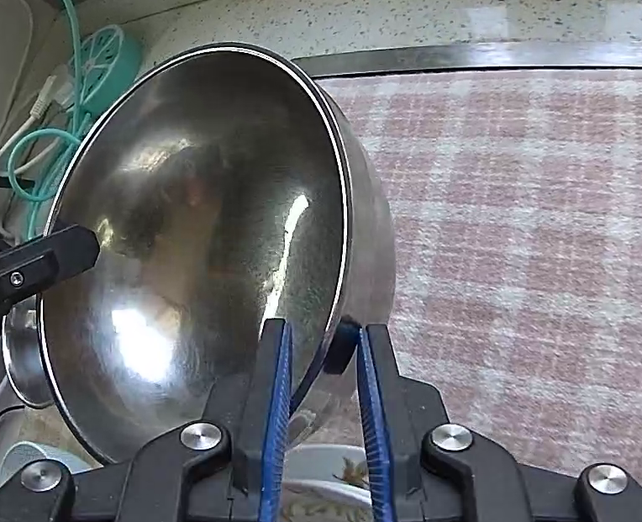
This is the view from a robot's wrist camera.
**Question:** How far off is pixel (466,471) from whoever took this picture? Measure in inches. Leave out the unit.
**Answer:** 3.0

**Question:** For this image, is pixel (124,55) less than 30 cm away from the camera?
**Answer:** no

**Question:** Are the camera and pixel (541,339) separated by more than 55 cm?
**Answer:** no

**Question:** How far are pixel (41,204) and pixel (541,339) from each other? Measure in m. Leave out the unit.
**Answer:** 0.504

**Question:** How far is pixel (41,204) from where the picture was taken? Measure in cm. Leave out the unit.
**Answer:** 50.6

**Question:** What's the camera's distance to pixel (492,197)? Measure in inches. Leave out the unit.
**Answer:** 10.0

